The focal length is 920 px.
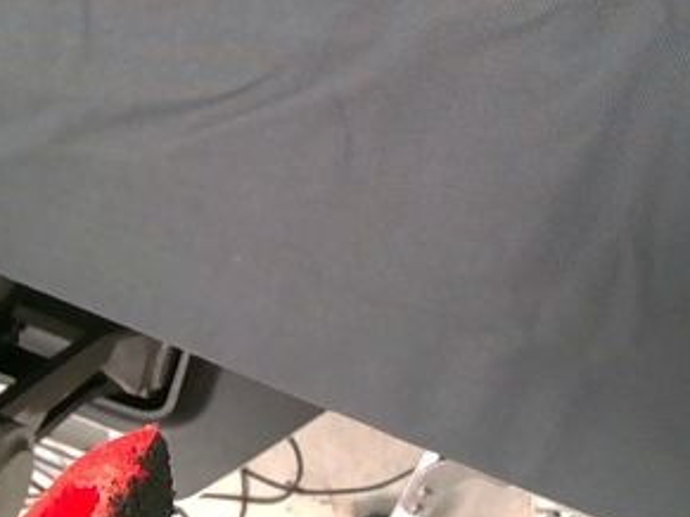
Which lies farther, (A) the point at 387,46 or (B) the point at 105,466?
(A) the point at 387,46

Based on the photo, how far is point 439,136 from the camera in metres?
0.234

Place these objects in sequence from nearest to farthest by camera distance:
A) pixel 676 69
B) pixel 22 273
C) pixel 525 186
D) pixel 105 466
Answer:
pixel 105 466, pixel 676 69, pixel 525 186, pixel 22 273

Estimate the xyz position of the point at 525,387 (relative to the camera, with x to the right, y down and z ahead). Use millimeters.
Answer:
(50, 36, 255)

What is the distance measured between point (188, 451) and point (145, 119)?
2.871 feet

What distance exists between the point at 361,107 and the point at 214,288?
2.77 inches

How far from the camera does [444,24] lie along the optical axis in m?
0.223

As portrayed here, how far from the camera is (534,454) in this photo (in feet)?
0.862

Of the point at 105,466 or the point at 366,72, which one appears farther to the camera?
the point at 366,72

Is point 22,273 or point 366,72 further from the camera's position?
point 22,273

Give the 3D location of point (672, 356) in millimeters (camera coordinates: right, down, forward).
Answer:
(87, 26, 240)

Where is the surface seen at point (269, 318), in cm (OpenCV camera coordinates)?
(-2.2, 1.7, 26.7)

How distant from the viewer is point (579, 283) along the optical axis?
24.0 centimetres

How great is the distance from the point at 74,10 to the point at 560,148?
0.438 ft

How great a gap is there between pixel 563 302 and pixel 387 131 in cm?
6.5

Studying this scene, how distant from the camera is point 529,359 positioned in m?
0.252

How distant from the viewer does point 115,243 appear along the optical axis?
26.9 cm

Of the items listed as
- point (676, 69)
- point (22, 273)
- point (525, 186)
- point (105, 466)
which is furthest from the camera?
point (22, 273)

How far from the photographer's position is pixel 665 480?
25.5 cm

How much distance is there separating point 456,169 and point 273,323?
2.82 inches

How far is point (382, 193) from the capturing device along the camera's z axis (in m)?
0.244

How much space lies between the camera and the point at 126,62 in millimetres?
248

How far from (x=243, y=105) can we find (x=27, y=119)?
2.56 inches
